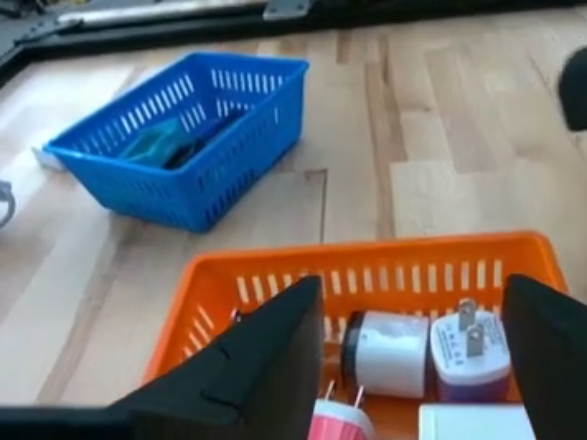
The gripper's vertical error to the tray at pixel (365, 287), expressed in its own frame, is 0.059 meters down.
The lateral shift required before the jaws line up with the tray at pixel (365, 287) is 0.012 meters left.
